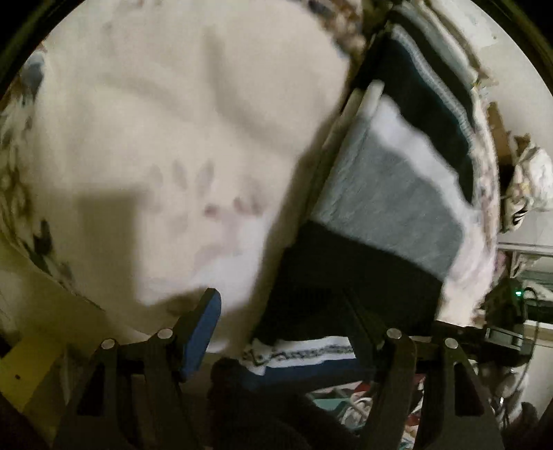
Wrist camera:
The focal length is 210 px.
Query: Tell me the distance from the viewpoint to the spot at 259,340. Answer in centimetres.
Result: Close to 11.6 centimetres.
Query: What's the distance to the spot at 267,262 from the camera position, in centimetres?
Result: 12.1 centimetres, roughly.
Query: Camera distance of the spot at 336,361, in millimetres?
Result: The camera is 129 millimetres from the spot at 336,361.
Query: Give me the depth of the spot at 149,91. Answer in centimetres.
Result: Around 7.8 centimetres.
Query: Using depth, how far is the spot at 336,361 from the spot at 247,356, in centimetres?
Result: 6.4 centimetres or so.
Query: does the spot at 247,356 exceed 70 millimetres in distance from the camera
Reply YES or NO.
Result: YES.
